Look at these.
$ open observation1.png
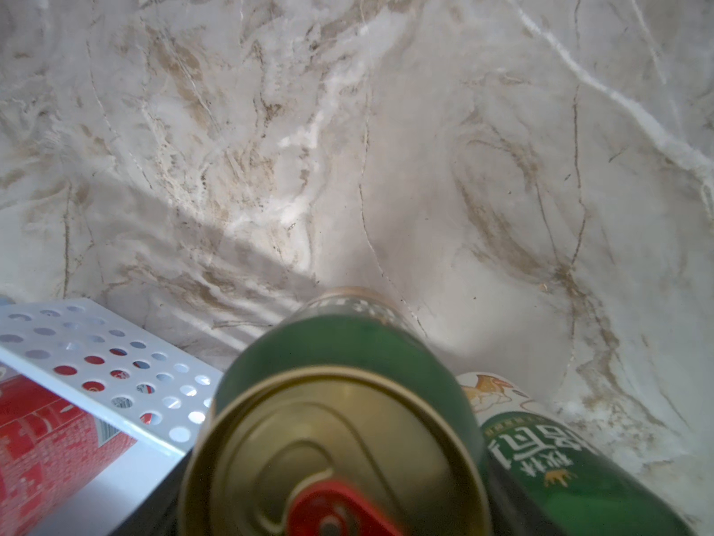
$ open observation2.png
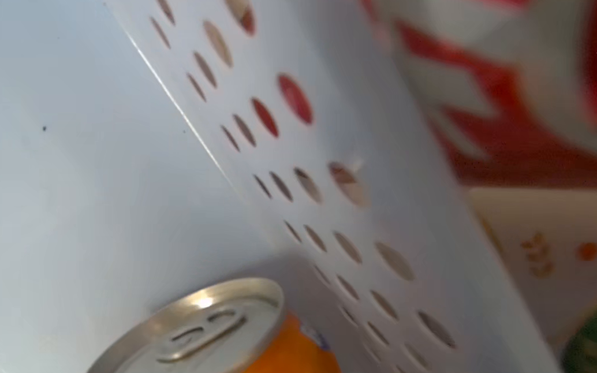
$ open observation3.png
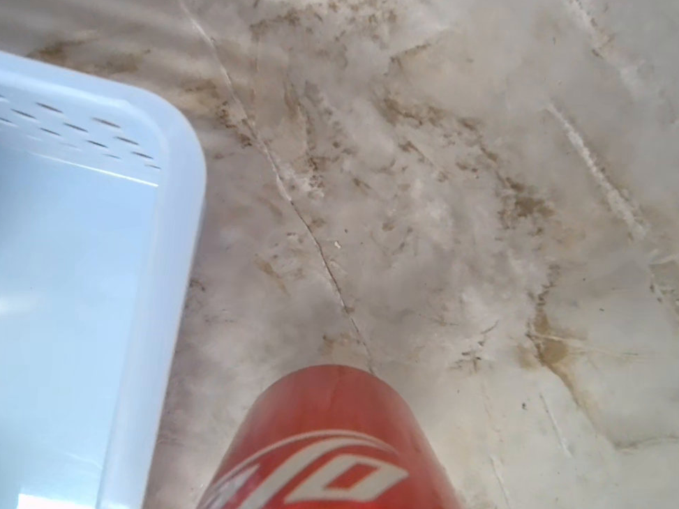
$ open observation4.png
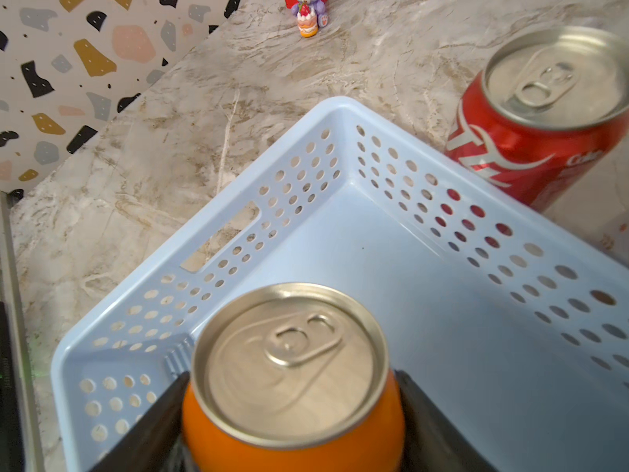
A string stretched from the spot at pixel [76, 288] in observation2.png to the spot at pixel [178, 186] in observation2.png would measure 4 cm.
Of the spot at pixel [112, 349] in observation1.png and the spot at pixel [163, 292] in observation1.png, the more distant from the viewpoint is the spot at pixel [163, 292] in observation1.png.
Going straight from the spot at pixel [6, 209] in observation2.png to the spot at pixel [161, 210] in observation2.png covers 5 cm.
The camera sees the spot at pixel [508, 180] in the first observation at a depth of 19 cm.
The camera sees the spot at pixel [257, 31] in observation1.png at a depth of 19 cm.
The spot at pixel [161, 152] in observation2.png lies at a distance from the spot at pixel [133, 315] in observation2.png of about 5 cm.
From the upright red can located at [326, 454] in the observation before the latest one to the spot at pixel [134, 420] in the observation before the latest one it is 6 cm.
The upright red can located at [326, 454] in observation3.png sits 8 cm from the camera.
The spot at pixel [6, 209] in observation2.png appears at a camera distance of 10 cm.
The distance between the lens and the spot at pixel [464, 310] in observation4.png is 19 cm.
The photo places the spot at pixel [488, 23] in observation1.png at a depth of 19 cm.
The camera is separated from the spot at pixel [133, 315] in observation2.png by 11 cm.
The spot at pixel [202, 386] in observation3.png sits 19 cm from the camera.
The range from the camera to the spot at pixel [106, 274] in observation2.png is 11 cm.
